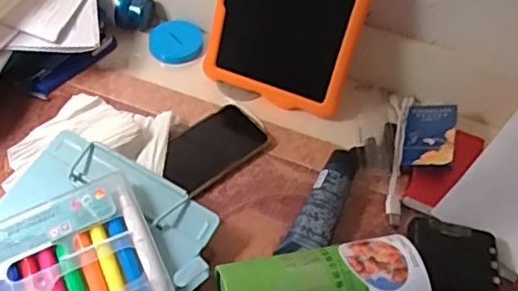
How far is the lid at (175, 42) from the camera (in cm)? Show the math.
Endpoints: (147, 42), (203, 42)
True span ≈ 7.7 cm
Span in the image = 203 − 147 = 56 px
Focal length ≈ 580 px
Distance from the camera = focal length × true span / span in the image = 580 × 7.7 / 56 = 79.8 cm
